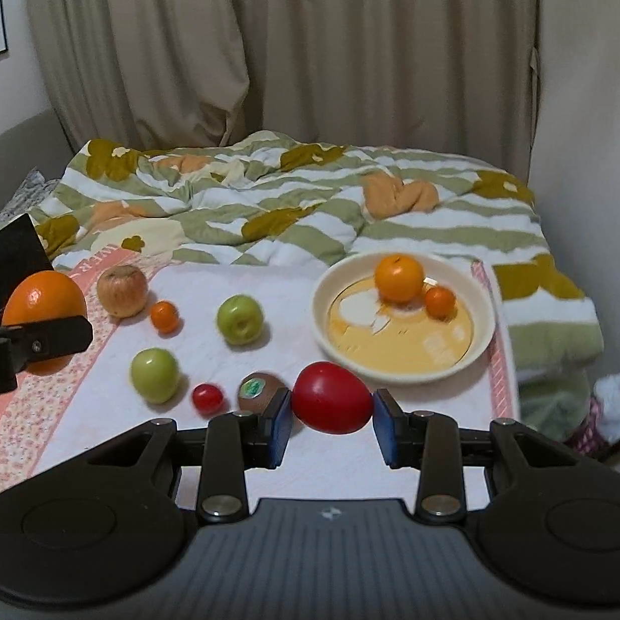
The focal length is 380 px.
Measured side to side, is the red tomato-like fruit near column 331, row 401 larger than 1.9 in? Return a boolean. False
